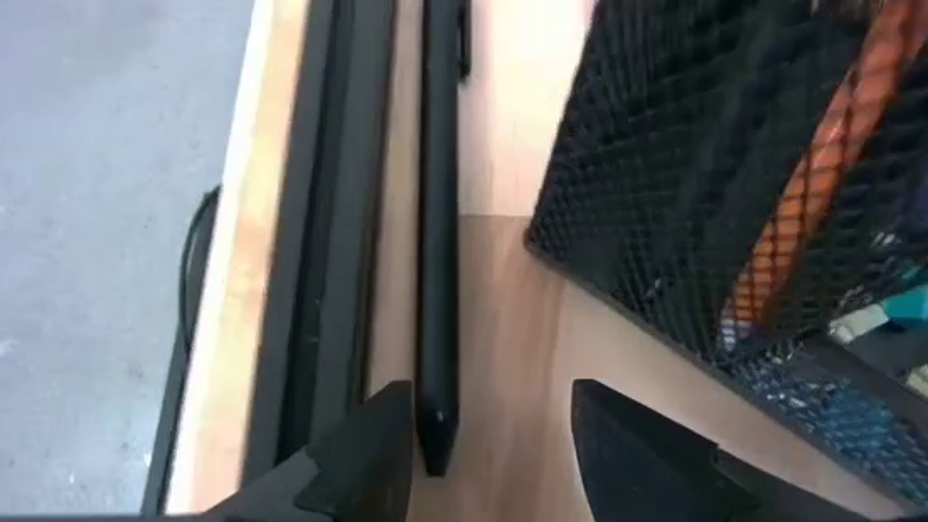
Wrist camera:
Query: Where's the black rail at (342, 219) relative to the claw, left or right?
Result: left
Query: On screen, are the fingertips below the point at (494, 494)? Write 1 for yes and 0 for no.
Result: 0
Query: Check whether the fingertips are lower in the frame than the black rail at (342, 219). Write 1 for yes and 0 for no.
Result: 1
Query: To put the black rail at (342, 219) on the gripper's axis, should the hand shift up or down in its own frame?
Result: up
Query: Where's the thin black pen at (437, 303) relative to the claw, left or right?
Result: left
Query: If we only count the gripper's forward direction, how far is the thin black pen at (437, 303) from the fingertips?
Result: 21 mm
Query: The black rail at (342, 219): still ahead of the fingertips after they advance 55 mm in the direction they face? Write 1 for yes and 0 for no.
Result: 0
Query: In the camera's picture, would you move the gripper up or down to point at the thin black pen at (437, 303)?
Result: up
